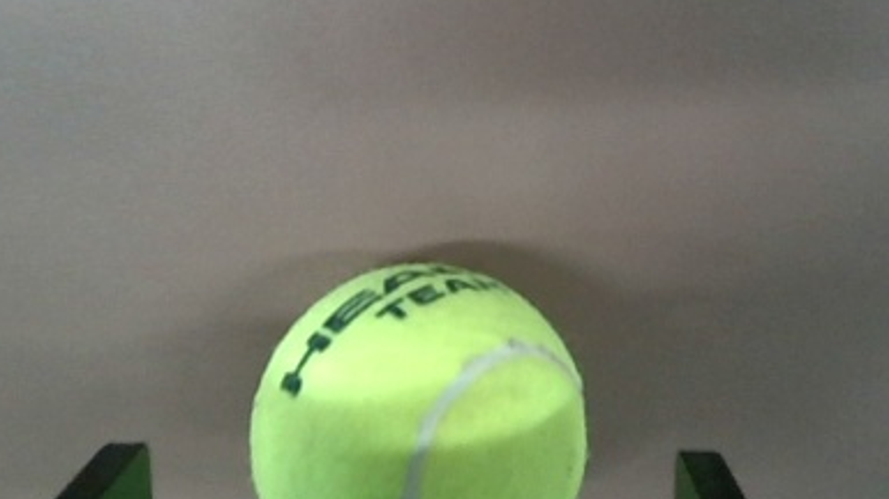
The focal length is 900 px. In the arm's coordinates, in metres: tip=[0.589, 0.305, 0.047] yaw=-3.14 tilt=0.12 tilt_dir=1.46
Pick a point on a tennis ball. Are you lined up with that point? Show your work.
Tennis ball: at (419, 416)
Going straight down, the gripper lands at: (420, 470)
Error right in the picture ≈ 0.001 m
Error up in the picture ≈ 0.013 m
Picture right, in the arm's axes = (cos(yaw), sin(yaw)) = (cos(-3.14), sin(-3.14)) = (-1.000, -0.002)
Picture up, in the arm's axes = (-sin(yaw), cos(yaw)) = (0.002, -1.000)
Move = error right × picture right + error up × picture up = 0.001 × (-1.000, -0.002) + 0.013 × (0.002, -1.000) = (-0.001, -0.013) m
Target = tip + move = (0.589, 0.305) + (-0.001, -0.013) = (0.588, 0.292) m
Distance to move = √((-0.001)² + (-0.013)²) = 0.013 m
Lined up (within 0.02 m)? 0.013 < 0.02, so yes
